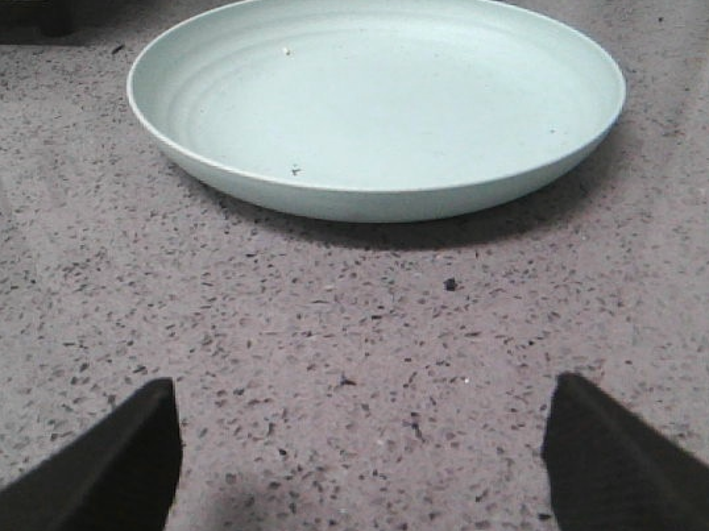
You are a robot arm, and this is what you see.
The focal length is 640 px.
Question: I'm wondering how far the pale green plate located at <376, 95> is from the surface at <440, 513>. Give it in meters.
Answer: 0.207

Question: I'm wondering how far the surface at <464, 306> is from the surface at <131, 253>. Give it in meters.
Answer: 0.111

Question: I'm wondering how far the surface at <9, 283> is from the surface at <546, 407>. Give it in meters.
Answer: 0.164

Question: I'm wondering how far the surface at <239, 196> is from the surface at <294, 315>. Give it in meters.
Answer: 0.052

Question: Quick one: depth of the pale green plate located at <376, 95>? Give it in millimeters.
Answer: 301

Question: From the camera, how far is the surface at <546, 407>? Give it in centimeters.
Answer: 16.6

